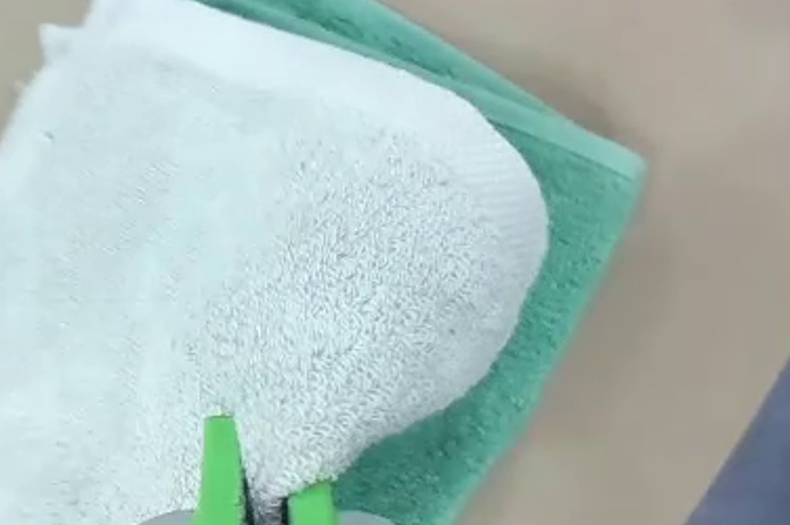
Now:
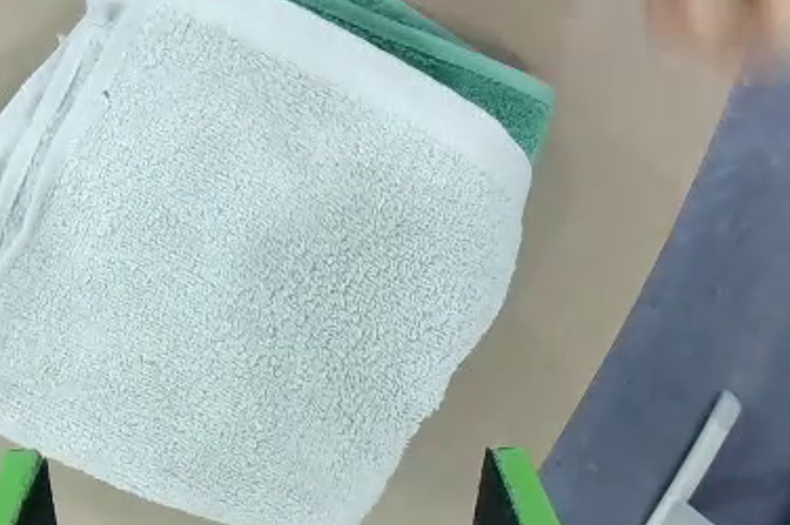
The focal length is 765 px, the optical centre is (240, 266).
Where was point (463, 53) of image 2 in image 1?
[519, 113]
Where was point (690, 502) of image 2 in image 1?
out of view
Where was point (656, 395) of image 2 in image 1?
out of view
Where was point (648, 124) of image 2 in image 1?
[773, 205]
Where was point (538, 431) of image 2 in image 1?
out of view
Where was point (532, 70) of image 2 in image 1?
[622, 134]
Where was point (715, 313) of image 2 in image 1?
out of view
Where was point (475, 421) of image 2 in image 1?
out of view
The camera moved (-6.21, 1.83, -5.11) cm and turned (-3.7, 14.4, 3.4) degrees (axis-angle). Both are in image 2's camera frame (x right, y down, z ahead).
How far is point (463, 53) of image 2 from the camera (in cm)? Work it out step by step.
In image 1: (519, 113)
Lens distortion: too large to triangulate
Estimated depth ≈ 28.4 cm
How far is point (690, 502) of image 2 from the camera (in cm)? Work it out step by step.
In image 1: out of view, so can't triangulate
Estimated depth ≈ 126.4 cm
